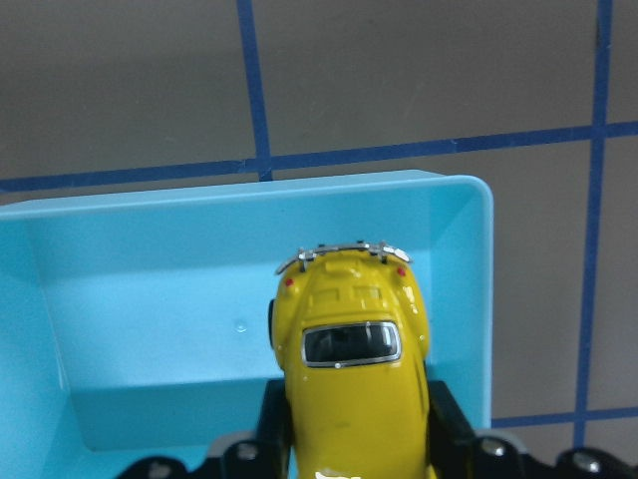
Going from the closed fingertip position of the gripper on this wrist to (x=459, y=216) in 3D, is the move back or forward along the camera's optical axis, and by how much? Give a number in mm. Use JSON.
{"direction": "forward", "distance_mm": 122}

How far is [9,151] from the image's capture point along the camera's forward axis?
33.0 centimetres

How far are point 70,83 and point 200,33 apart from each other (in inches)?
3.84

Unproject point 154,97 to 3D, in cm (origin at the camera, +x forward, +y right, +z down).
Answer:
(31.9, -11.5, -9.9)

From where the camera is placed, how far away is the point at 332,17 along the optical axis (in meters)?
0.304

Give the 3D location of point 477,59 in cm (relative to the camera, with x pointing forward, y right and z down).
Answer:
(31.0, 10.5, -12.2)

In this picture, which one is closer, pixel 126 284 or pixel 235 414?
pixel 126 284

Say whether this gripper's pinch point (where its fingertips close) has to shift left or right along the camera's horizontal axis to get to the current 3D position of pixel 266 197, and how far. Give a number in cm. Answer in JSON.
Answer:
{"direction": "left", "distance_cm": 3.9}

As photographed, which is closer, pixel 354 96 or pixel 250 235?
pixel 354 96

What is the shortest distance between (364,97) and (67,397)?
1.085ft

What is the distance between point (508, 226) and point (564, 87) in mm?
101

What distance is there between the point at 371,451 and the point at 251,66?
26.5cm

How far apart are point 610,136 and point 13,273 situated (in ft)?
1.410

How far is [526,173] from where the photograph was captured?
329 mm

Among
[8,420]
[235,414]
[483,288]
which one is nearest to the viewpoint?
[483,288]

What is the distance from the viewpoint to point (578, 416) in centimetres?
38.2

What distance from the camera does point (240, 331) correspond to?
0.359m

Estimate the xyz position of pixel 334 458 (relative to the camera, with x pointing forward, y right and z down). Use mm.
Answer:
(123, 4, 58)

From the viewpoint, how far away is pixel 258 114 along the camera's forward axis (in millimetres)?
321

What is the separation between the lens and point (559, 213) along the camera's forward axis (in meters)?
0.336

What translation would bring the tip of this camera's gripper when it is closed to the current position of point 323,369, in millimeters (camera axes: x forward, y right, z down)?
(-34, -11, -23)

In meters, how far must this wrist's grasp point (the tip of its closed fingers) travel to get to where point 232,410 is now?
0.249

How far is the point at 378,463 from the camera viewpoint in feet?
0.401

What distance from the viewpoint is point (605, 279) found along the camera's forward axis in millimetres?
349

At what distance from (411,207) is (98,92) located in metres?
0.233

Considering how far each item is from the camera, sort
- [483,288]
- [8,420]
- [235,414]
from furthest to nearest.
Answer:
[235,414], [8,420], [483,288]

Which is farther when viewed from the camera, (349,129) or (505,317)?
(505,317)
